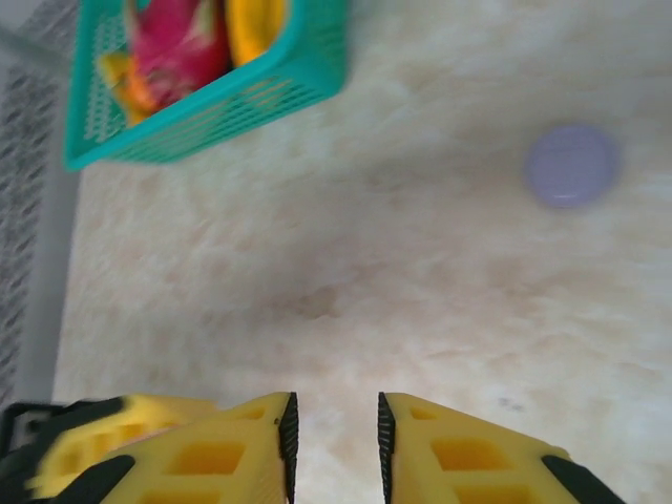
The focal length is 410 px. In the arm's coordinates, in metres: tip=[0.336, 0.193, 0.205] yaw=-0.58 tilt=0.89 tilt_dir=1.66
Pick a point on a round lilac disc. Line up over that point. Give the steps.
Round lilac disc: at (572, 162)
Going straight down, the gripper lands at: (533, 368)
Error right in the picture ≈ 0.035 m
Error up in the picture ≈ 0.115 m
Picture right, in the arm's axes = (cos(yaw), sin(yaw)) = (cos(-0.58), sin(-0.58)) = (0.836, -0.548)
Picture up, in the arm's axes = (-sin(yaw), cos(yaw)) = (0.548, 0.836)
Move = error right × picture right + error up × picture up = 0.035 × (0.836, -0.548) + 0.115 × (0.548, 0.836) = (0.092, 0.077) m
Target = tip + move = (0.336, 0.193) + (0.092, 0.077) = (0.428, 0.270) m
Distance to move = √(0.092² + 0.077²) = 0.120 m
Lined up before the move (within 0.02 m)? 0.120 ≥ 0.02, so no
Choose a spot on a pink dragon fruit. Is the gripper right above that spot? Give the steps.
Pink dragon fruit: at (179, 42)
Going straight down, the gripper lands at: (533, 368)
Error right in the picture ≈ -0.264 m
Error up in the picture ≈ 0.293 m
Picture right, in the arm's axes = (cos(yaw), sin(yaw)) = (cos(-0.58), sin(-0.58)) = (0.836, -0.548)
Picture up, in the arm's axes = (-sin(yaw), cos(yaw)) = (0.548, 0.836)
Move = error right × picture right + error up × picture up = -0.264 × (0.836, -0.548) + 0.293 × (0.548, 0.836) = (-0.060, 0.390) m
Target = tip + move = (0.336, 0.193) + (-0.060, 0.390) = (0.276, 0.583) m
Distance to move = √((-0.060)² + 0.390²) = 0.395 m
Lined up (within 0.02 m)? 0.395 ≥ 0.02, so no
